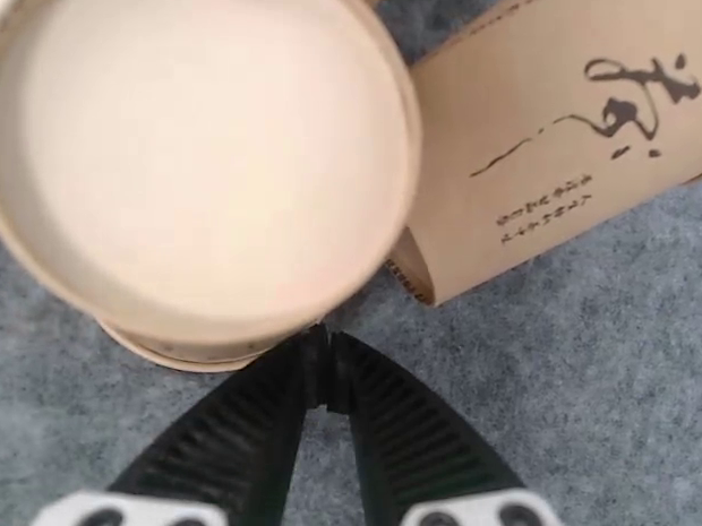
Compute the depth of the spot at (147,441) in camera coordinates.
0.137 meters
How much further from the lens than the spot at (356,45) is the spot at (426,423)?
0.022 meters
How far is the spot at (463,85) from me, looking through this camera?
0.107 meters
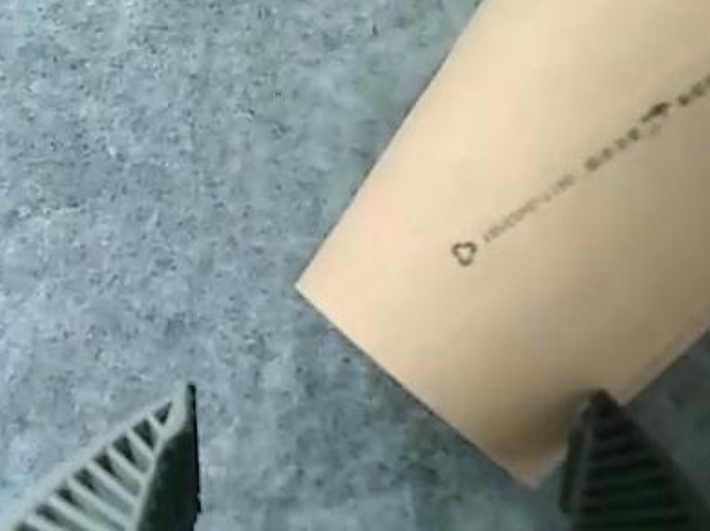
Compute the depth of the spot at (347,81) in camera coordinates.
0.187 meters
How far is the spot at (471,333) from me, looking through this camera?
0.127 meters
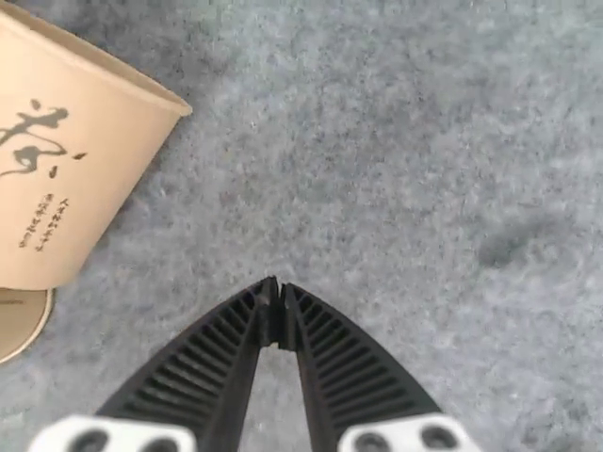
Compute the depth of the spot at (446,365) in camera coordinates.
0.229 meters
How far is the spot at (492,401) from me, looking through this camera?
0.235 meters
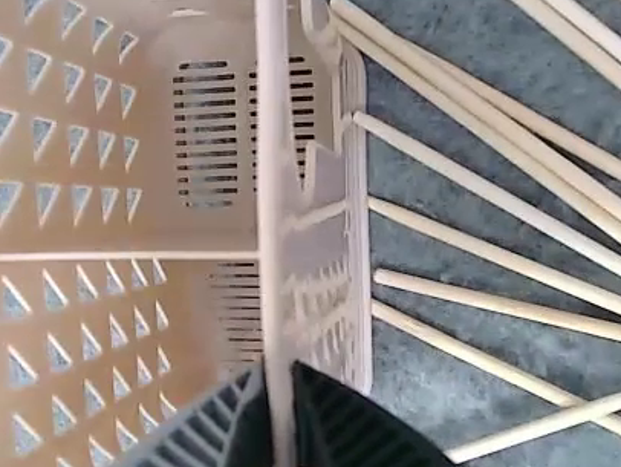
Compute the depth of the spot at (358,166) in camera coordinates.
0.255 meters
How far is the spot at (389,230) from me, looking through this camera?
0.256 meters
